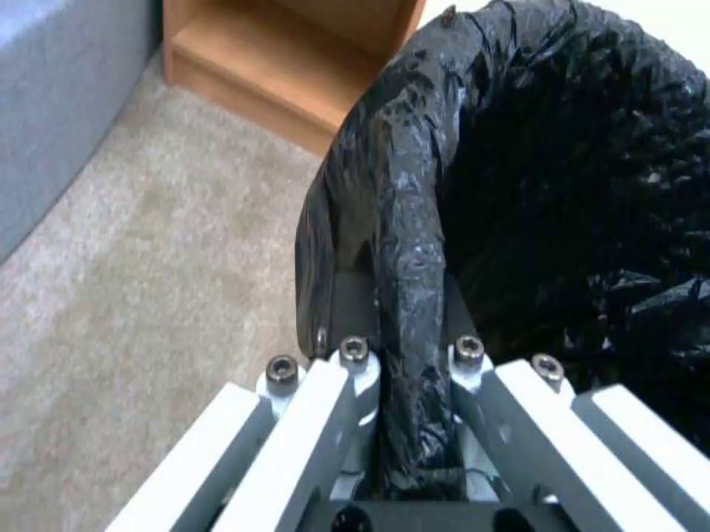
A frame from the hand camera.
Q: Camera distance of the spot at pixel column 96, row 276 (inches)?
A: Its depth is about 16.8in.
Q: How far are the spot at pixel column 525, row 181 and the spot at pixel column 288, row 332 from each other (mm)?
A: Around 357mm, point to point.
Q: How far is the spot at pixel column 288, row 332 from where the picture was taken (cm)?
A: It's roughly 48.4cm from the lens.
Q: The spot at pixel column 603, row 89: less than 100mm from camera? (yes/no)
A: No.
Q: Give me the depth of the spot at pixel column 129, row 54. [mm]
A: Roughly 553mm.
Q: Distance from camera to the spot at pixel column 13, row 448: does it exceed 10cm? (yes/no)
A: Yes.
